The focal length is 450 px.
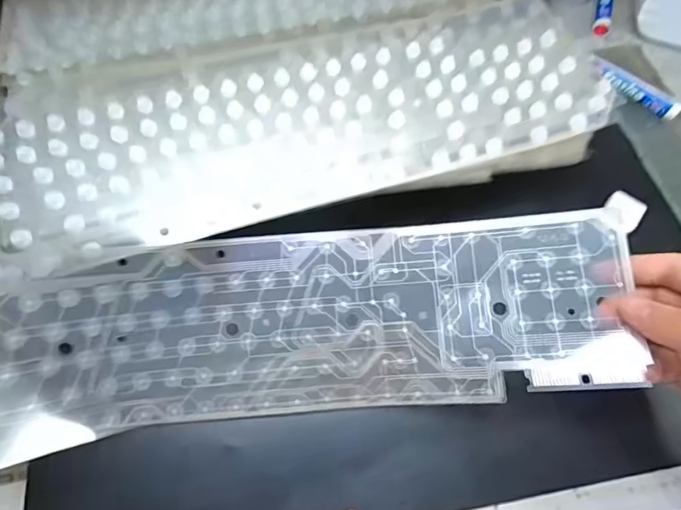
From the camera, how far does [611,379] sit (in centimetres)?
25.6

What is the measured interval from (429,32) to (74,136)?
0.866 ft

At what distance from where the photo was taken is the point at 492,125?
306 mm

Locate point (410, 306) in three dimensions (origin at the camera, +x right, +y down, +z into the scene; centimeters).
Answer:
(4.4, 3.3, 28.9)

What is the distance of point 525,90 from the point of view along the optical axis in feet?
1.040

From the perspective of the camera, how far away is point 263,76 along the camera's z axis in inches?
12.36

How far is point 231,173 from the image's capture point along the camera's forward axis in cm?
28.0

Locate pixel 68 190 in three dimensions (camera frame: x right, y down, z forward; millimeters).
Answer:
(-167, -40, 270)

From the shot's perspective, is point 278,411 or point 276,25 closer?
point 278,411

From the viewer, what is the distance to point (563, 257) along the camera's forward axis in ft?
0.910

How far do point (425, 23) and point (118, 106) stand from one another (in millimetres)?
235

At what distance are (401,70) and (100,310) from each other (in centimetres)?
25.6

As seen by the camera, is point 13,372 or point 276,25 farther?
point 276,25

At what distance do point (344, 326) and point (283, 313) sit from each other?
0.040m

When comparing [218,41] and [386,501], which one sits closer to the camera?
[386,501]

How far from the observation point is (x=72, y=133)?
0.286 m

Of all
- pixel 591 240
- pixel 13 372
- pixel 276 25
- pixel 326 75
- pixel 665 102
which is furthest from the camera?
pixel 665 102

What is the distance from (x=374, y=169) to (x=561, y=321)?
0.480ft

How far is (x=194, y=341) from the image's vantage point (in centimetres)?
27.8

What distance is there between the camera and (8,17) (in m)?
0.347

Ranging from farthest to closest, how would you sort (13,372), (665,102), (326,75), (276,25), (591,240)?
(665,102) → (276,25) → (326,75) → (591,240) → (13,372)

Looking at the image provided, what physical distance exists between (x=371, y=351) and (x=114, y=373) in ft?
0.518

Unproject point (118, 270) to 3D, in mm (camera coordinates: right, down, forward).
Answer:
(-130, 9, 260)
